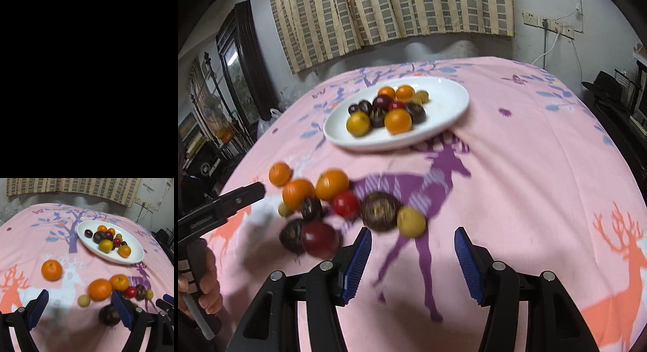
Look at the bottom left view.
Operator: Depth to the red tomato seen at (130, 292), please.
(A) 31.2 in
(B) 14.8 in
(C) 7.0 in
(D) 65.7 in
Robot: C
Operator: If you measured from the camera, would the small yellow fruit seen at (84, 300) or the point at (123, 306) be closer?
(A) the point at (123, 306)
(B) the small yellow fruit seen at (84, 300)
Robot: A
Operator: Checking: how far is the dark fruit seen at (109, 315) from my camera right now?
(A) 15.3 in
(B) 25.6 in
(C) 5.5 in
(D) 9.2 in
Robot: C
Operator: Along the viewing direction, how far away is the point at (116, 247)?
(A) 2.9 in
(B) 25.6 in
(C) 6.0 in
(D) 12.4 in
Robot: D
Operator: What's the distance from my viewpoint to the point at (27, 265)?
(A) 1.6 in
(B) 3.4 in
(C) 7.2 in
Robot: C
Operator: How far does the point at (56, 304) lie from the point of view of this shot?
(A) 6.0 in
(B) 10.5 in
Robot: A
Operator: Next: the point at (64, 264) or the point at (23, 321), which is closer to the camera?
(A) the point at (23, 321)
(B) the point at (64, 264)
Robot: A
Operator: What depth would a depth sensor at the camera report for the point at (12, 252)?
(A) 14.5 in
(B) 7.6 in
(C) 2.1 in
(D) 4.0 in
Robot: B
